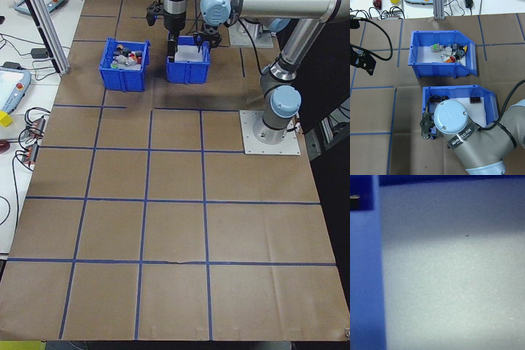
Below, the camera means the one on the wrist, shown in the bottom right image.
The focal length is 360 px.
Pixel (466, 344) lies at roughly 23 cm from the camera.
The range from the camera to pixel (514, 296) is 24 cm.
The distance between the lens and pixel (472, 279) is 23 cm.
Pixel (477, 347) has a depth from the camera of 24 cm.
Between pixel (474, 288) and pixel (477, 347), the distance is 4 cm.
